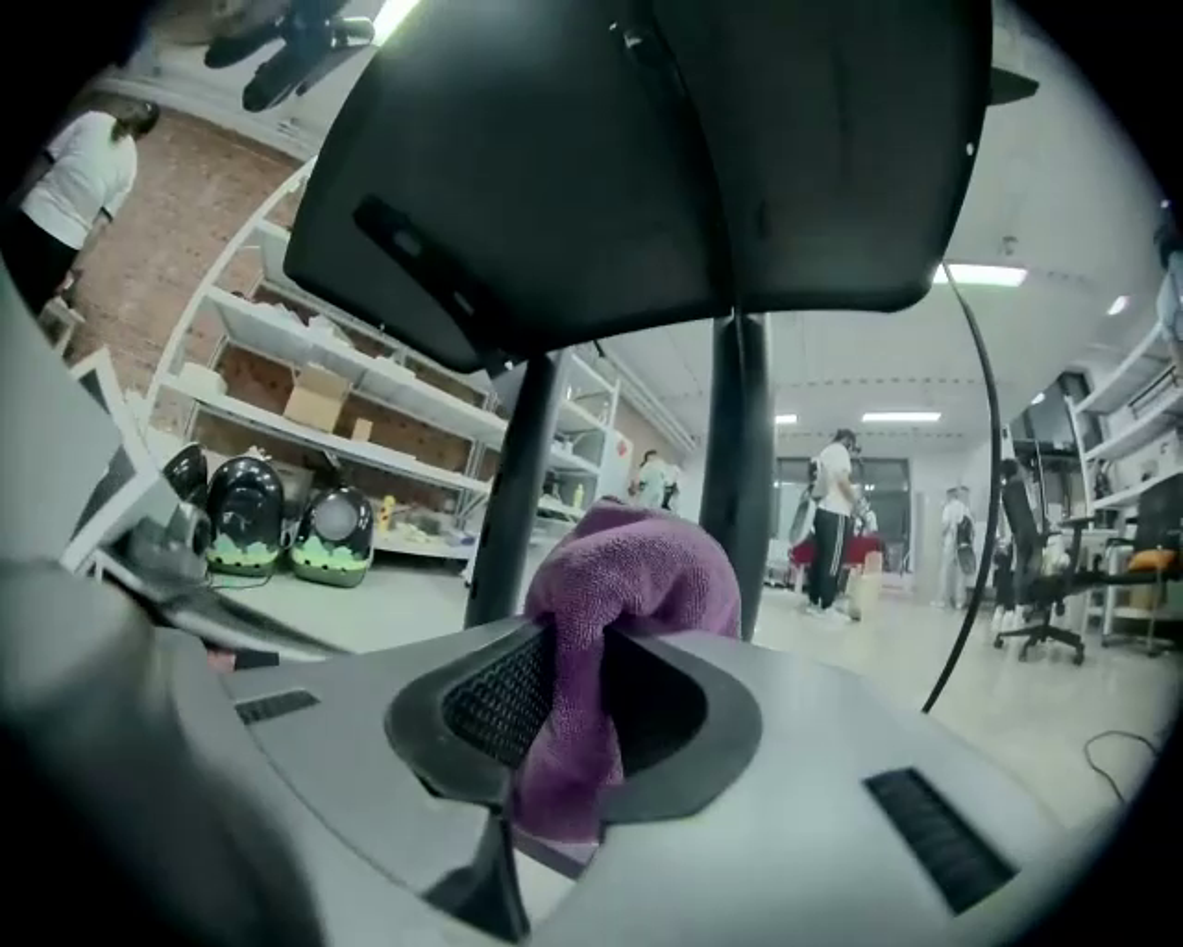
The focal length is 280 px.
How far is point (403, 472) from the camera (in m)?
1.846
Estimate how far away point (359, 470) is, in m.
1.617
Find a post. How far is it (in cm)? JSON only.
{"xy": [514, 494], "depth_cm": 25.7}
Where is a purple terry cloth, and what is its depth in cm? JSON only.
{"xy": [634, 570], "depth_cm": 9.7}
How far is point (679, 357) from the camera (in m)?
3.506
